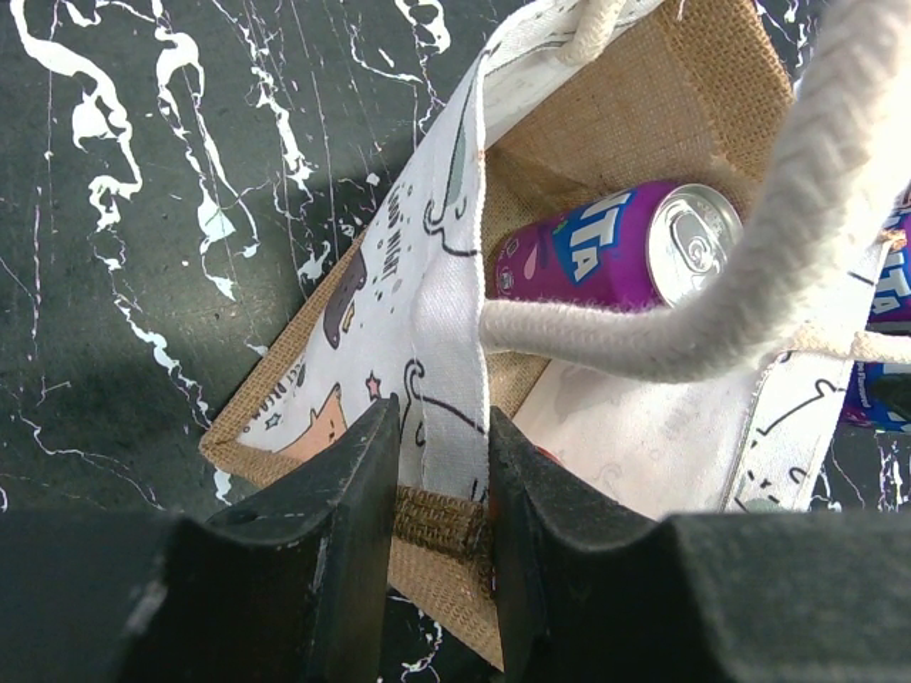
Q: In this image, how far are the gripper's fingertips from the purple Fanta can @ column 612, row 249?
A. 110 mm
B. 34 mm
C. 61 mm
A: A.
